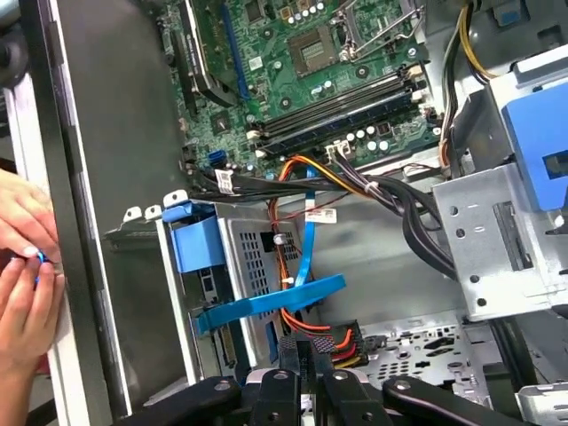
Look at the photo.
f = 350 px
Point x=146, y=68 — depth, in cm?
35.5 cm.
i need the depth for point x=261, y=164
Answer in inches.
13.7 in.
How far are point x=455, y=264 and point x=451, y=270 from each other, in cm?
3.6 cm.
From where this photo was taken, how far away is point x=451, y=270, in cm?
18.5 cm.
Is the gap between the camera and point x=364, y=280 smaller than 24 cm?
No.
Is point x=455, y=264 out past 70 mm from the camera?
Yes.
